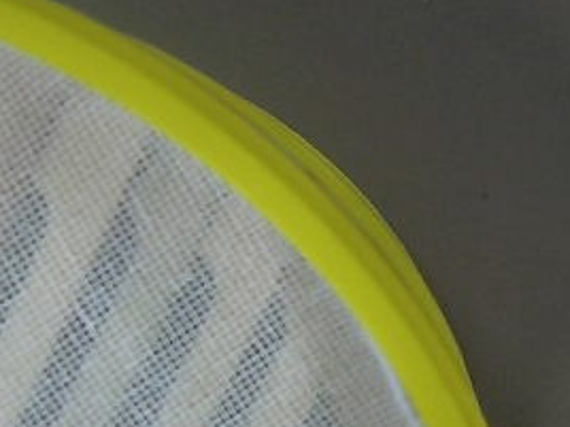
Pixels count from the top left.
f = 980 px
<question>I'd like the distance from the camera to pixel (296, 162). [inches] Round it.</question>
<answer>5</answer>
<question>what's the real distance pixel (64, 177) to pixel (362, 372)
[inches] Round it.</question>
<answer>2</answer>
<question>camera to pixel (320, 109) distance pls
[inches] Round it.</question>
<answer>10</answer>
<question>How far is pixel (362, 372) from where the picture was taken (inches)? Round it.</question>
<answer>6</answer>
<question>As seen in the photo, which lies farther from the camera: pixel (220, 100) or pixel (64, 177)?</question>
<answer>pixel (64, 177)</answer>
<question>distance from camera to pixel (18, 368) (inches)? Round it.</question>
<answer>7</answer>
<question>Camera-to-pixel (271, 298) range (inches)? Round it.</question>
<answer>6</answer>
